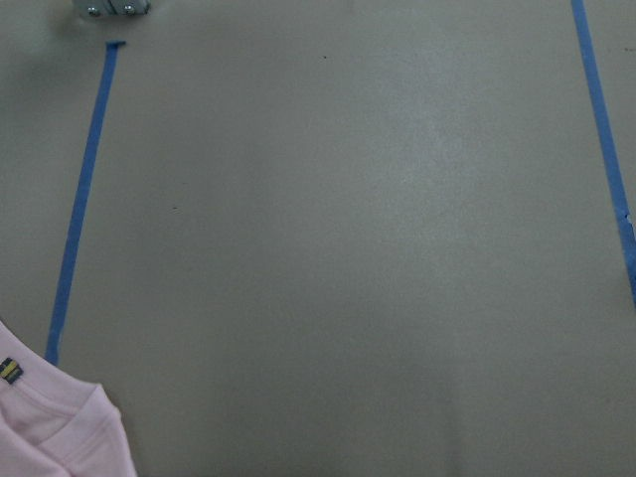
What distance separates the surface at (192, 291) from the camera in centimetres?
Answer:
32.4 cm
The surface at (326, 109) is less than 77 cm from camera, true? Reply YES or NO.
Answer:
YES
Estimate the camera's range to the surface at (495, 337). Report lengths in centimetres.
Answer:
30.3 cm
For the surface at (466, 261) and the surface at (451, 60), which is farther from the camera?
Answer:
the surface at (451, 60)
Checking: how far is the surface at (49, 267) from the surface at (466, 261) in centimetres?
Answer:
30.1 cm
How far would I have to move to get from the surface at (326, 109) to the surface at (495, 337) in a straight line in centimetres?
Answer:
21.3 cm
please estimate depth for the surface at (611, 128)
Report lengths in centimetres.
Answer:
35.2 cm
